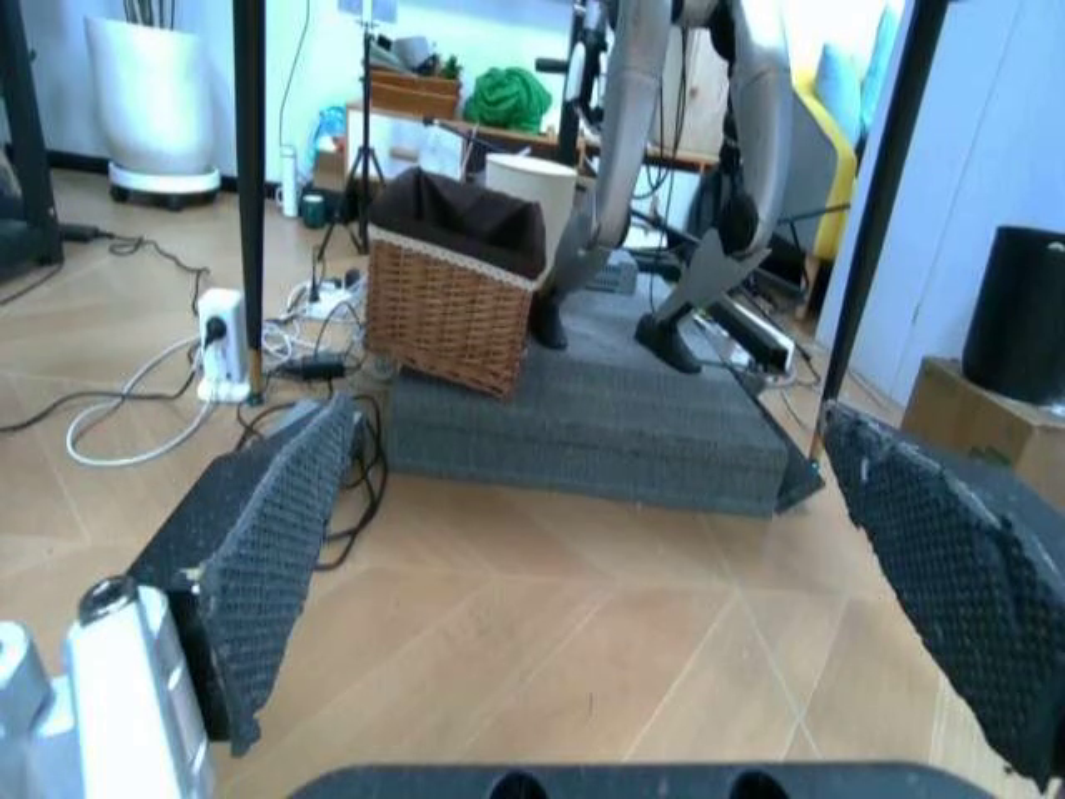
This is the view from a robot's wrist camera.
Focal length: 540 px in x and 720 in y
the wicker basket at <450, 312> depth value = 96.9 cm
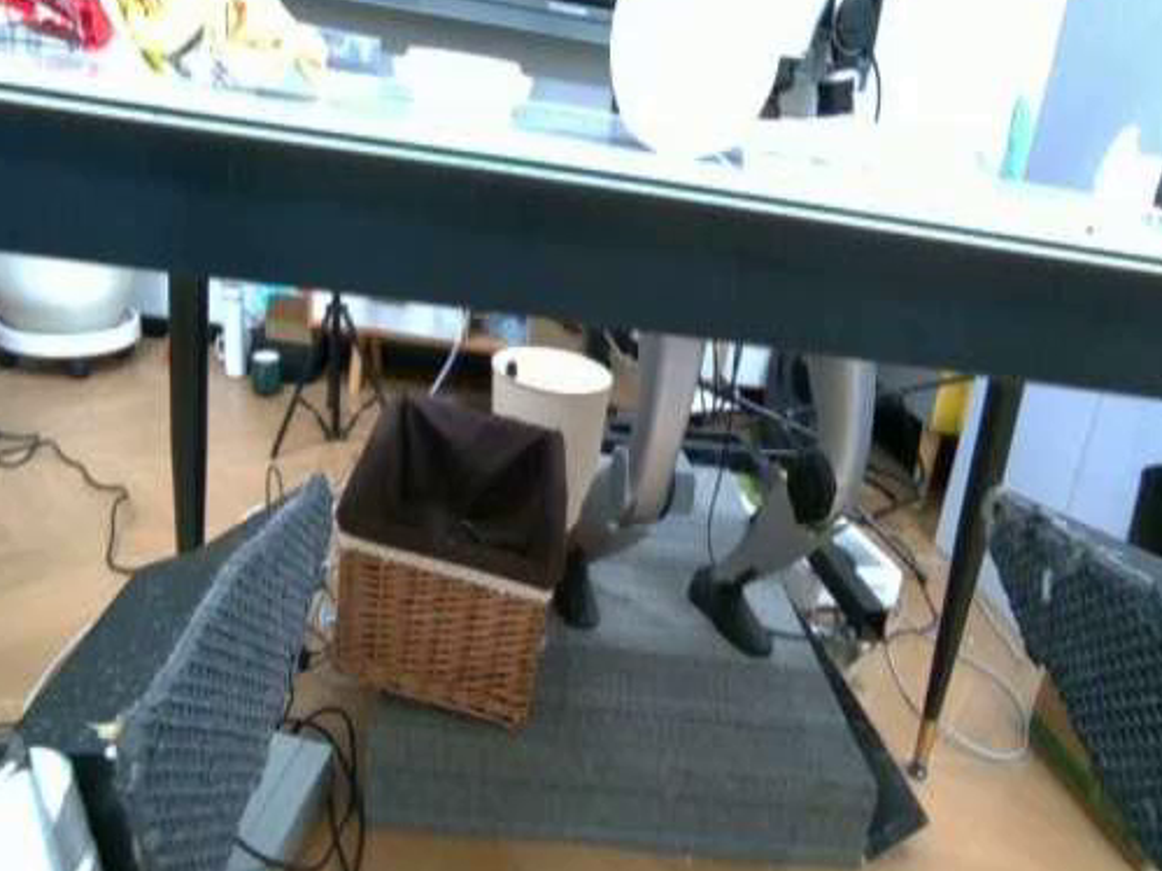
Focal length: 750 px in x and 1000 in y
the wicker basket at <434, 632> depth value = 106.8 cm
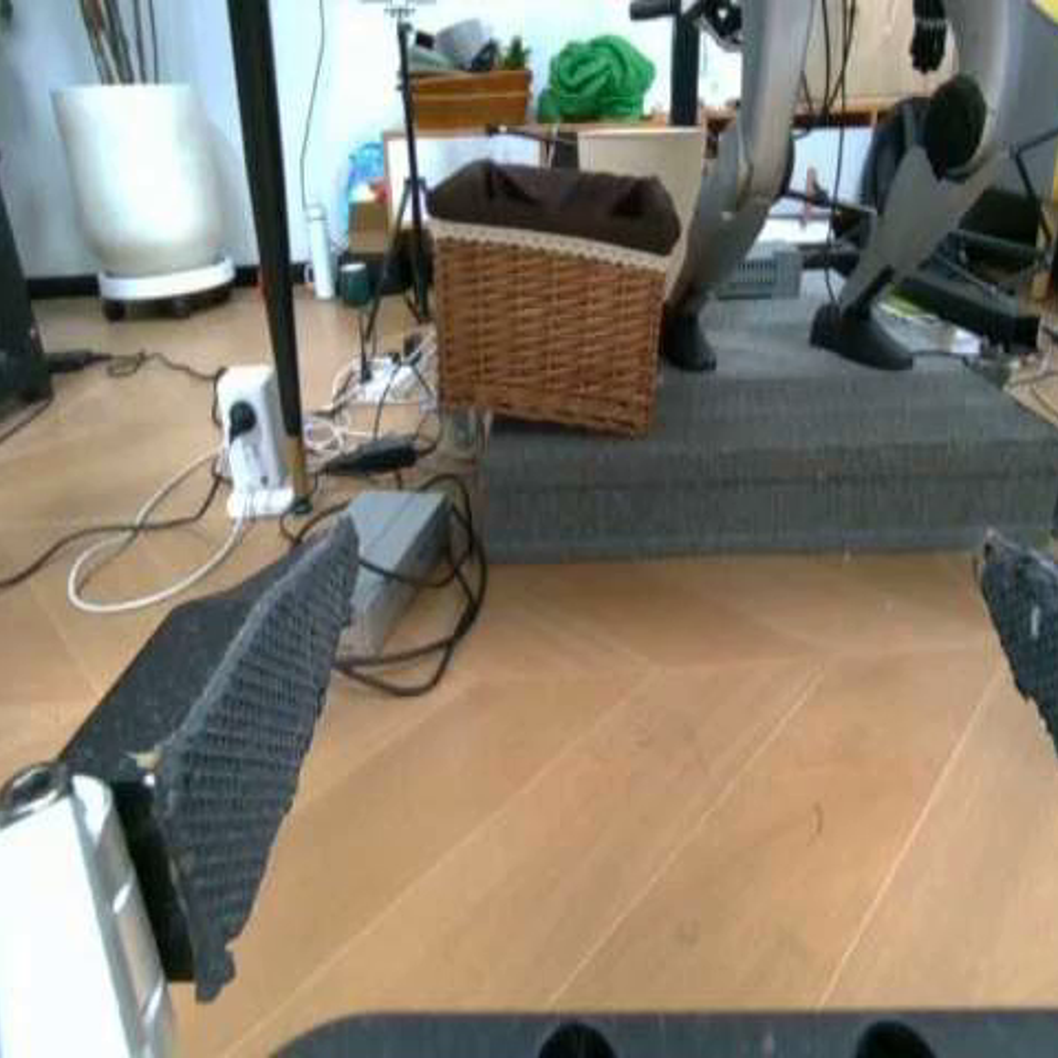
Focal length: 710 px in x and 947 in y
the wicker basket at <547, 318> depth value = 90.9 cm
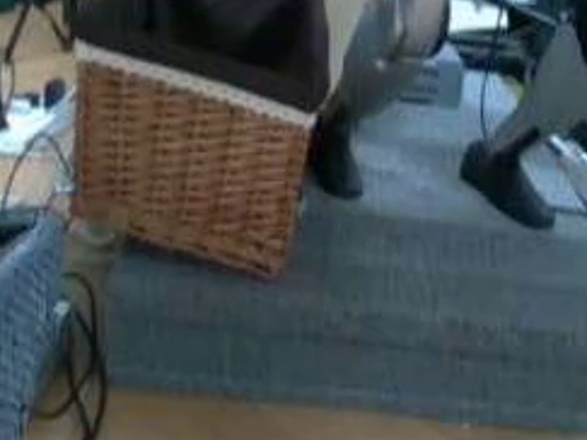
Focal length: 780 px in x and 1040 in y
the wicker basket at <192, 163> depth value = 99.0 cm
